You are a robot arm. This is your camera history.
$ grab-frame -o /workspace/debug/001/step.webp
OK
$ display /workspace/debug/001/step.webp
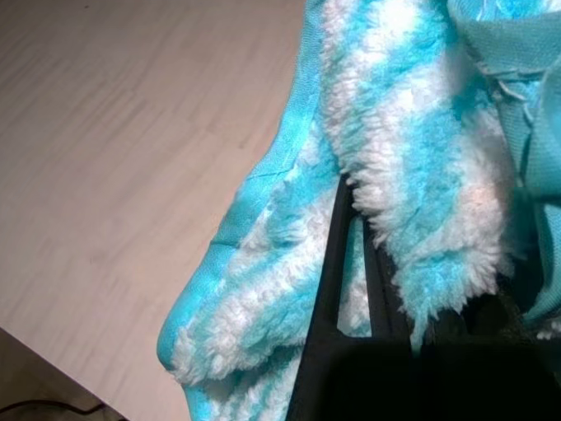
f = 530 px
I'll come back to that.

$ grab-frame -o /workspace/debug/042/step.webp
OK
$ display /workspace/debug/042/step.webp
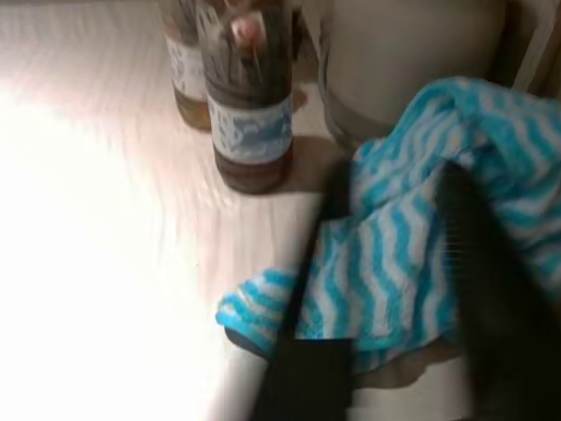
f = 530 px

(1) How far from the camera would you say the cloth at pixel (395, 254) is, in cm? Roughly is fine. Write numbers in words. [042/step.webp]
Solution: Thirty-one centimetres
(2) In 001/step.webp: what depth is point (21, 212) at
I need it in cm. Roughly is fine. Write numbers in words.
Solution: Forty-five centimetres
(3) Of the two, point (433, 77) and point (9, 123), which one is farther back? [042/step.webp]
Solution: Point (9, 123)
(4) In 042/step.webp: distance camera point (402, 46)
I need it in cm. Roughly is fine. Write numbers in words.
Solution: Thirty-eight centimetres
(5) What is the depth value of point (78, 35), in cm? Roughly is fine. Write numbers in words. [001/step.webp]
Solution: Fifty-one centimetres
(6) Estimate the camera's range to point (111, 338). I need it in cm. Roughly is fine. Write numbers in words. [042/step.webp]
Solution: Thirty-eight centimetres
